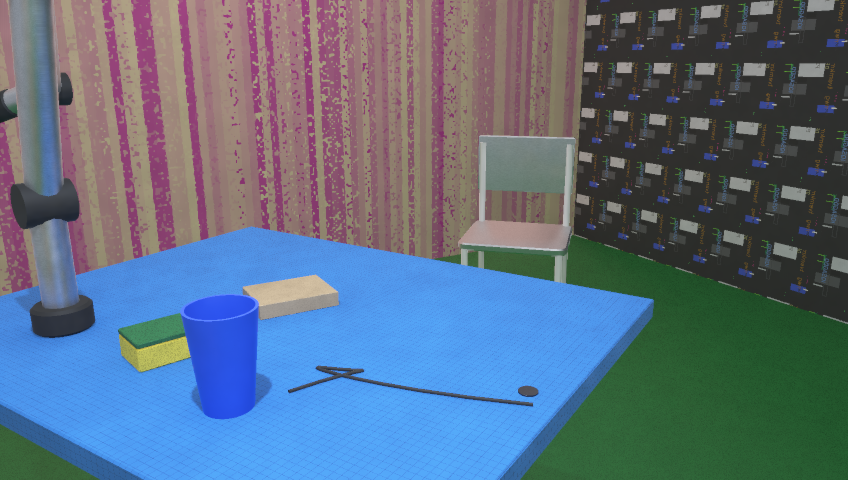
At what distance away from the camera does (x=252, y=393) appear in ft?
2.199

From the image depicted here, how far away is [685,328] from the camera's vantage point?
9.828ft

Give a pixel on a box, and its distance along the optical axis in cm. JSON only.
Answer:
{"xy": [292, 296], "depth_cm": 93.3}

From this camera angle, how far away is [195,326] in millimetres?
622

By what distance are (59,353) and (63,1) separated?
100.80 inches

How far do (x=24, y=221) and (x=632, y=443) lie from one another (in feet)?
6.091

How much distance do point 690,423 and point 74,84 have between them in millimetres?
2833

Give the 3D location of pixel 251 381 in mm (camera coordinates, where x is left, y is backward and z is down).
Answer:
(173, -664, 142)

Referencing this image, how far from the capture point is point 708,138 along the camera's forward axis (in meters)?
3.544

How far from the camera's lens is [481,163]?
2.974 metres

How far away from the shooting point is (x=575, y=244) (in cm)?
434.9

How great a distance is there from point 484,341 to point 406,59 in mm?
3049

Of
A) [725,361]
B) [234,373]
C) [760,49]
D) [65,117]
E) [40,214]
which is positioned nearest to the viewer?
[234,373]

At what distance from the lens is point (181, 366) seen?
0.770 metres

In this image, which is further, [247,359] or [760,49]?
[760,49]

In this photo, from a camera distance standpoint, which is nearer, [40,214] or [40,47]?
[40,47]

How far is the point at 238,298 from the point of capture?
685mm

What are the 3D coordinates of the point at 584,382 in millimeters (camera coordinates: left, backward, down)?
(-178, -736, 158)
